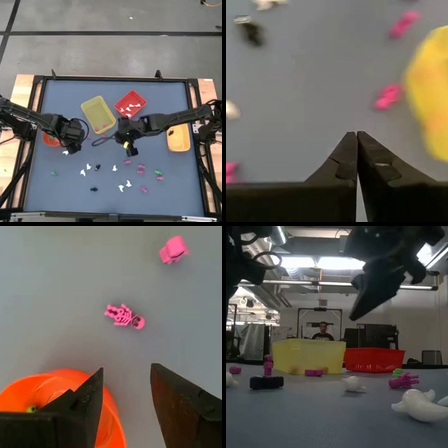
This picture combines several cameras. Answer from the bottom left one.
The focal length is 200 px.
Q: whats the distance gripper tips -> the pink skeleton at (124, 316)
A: Around 7.3 cm
